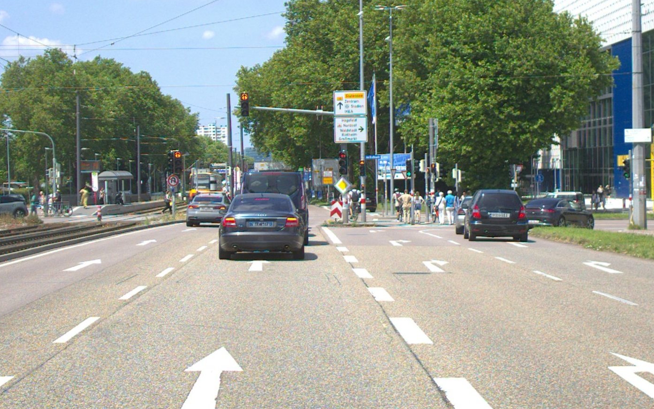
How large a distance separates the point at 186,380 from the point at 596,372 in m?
3.42

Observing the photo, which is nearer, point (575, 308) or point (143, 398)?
point (143, 398)

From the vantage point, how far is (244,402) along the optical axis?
1126 cm

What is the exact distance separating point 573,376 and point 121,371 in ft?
12.1

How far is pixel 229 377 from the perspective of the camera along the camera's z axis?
12695 mm

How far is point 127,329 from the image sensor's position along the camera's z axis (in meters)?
17.0

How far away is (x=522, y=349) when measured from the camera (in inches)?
593

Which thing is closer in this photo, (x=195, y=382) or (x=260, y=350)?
(x=195, y=382)

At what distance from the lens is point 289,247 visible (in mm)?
34304

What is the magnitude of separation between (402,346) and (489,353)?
0.93 metres

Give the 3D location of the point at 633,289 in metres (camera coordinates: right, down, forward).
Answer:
(4.75, 1.30, 25.00)

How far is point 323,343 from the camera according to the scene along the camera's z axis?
15.7m

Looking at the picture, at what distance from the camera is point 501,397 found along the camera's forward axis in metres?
11.5

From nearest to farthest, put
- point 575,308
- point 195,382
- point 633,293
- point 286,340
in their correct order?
1. point 195,382
2. point 286,340
3. point 575,308
4. point 633,293

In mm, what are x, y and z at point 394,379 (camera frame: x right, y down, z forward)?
(539, 1378, 12758)

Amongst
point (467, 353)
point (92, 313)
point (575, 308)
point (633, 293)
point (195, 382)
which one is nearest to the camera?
point (195, 382)

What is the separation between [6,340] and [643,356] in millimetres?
6168

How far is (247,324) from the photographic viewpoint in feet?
57.8

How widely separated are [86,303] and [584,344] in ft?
25.0

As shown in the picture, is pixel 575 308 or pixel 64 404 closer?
pixel 64 404

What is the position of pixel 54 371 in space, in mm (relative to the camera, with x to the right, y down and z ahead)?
(-2240, 1365, 13170)

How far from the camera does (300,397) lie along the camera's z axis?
11.6 meters

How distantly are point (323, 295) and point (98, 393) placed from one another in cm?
1100
